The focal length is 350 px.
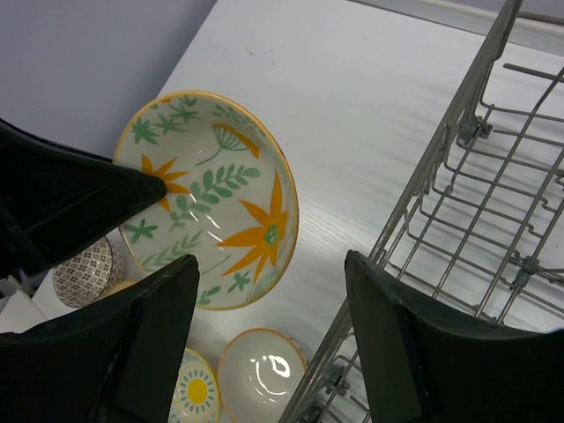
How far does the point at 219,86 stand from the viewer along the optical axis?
1.889 feet

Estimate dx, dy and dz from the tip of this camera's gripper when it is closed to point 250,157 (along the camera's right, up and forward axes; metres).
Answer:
(-0.015, 0.054, 0.065)

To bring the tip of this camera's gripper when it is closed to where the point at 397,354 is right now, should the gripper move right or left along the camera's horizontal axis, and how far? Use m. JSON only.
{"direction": "right", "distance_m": 0.032}

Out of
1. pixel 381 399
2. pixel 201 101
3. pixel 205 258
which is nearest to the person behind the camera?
pixel 381 399

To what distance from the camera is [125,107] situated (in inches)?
24.36

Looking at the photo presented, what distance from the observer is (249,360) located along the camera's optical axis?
0.427 meters

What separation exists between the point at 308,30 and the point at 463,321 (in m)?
0.557

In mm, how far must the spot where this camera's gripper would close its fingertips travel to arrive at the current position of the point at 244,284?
62

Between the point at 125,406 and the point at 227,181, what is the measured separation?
0.527ft

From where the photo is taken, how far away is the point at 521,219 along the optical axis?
0.377 m

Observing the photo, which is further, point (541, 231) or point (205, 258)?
point (541, 231)

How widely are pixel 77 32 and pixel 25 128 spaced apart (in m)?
0.162

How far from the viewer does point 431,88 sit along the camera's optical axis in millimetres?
449

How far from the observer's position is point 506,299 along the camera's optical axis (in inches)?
14.37

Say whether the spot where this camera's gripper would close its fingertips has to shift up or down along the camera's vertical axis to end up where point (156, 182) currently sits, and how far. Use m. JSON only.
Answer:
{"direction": "up", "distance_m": 0.039}

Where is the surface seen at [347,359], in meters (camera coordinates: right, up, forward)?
(0.074, -0.169, 0.401)

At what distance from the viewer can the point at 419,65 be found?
462mm

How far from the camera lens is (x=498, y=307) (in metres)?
0.365

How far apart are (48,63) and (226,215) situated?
449mm

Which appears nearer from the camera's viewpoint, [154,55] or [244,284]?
[244,284]

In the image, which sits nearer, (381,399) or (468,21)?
(381,399)

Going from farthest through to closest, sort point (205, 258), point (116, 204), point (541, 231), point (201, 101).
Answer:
point (541, 231)
point (205, 258)
point (116, 204)
point (201, 101)

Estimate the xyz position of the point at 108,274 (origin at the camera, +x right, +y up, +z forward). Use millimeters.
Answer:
(-250, -86, 494)

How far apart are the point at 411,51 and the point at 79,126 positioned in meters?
0.528

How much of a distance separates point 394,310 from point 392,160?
38.9 cm

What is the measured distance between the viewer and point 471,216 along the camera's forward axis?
39.5 cm

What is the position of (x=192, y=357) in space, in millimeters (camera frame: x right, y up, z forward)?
(-119, -188, 454)
